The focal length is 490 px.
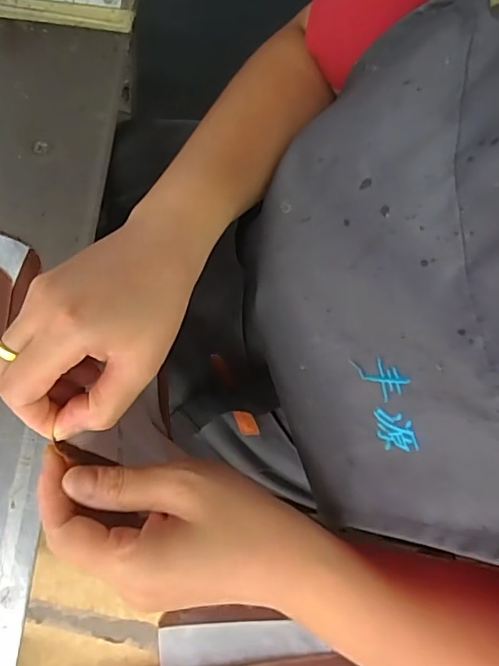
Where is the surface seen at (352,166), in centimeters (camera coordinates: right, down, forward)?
(4.5, -8.0, 23.2)

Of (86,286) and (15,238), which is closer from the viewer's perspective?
(86,286)

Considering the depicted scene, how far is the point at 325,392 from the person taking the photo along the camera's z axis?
0.248 meters

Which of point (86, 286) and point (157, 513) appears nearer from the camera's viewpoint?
point (86, 286)

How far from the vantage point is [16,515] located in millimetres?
252

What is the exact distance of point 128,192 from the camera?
0.525m

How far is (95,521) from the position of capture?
21.7 cm

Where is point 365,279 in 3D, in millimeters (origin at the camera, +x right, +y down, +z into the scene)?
(49, -28, 239)

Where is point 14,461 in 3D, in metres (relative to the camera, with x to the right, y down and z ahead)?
(-0.126, 0.065, 0.254)

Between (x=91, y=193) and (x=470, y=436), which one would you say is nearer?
(x=470, y=436)

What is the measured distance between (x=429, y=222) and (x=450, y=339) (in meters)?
0.046

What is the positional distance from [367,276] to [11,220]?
198 millimetres

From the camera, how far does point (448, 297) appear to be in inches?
8.14

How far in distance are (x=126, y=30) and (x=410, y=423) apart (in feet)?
0.940

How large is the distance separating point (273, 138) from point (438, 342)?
146 mm

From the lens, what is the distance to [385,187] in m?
0.217

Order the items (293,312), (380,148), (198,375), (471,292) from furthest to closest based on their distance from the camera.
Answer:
(198,375)
(293,312)
(380,148)
(471,292)

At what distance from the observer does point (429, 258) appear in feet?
0.680

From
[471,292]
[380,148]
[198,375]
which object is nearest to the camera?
[471,292]

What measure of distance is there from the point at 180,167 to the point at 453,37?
138mm

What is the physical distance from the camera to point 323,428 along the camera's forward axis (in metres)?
0.258

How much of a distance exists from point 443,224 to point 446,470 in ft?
0.304

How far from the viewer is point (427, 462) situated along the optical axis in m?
0.219
